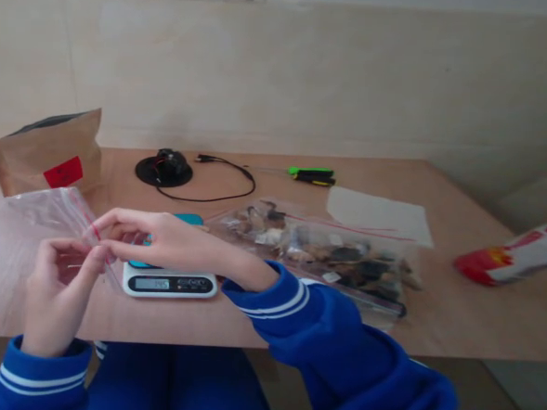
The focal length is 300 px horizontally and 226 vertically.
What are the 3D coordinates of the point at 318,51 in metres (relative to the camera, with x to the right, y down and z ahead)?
(0.073, -0.354, 0.579)

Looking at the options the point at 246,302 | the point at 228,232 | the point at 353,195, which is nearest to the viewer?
the point at 246,302

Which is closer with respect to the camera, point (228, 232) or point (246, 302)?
point (246, 302)

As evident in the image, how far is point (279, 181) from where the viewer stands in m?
0.697

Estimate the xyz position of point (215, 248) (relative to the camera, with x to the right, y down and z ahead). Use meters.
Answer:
(-0.044, 0.048, 0.248)

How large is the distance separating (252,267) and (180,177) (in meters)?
0.401

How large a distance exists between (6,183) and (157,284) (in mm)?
303

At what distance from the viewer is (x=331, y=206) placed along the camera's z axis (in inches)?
26.72

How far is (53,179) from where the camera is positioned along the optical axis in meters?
0.364

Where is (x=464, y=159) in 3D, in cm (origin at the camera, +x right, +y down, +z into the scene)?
(41.8, -15.2, 97.3)

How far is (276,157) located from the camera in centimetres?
76.5

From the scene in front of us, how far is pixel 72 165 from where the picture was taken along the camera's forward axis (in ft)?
1.256

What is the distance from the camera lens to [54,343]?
19.6cm

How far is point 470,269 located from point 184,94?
0.599 m

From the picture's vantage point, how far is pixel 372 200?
0.737m

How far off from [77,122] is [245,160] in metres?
0.432

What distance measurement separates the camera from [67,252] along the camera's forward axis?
0.797 feet

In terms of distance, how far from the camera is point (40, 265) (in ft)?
0.667

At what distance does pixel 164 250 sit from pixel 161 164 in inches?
16.05

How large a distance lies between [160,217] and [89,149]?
0.279 metres

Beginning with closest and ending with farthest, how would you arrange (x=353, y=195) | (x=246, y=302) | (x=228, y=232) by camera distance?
(x=246, y=302)
(x=228, y=232)
(x=353, y=195)
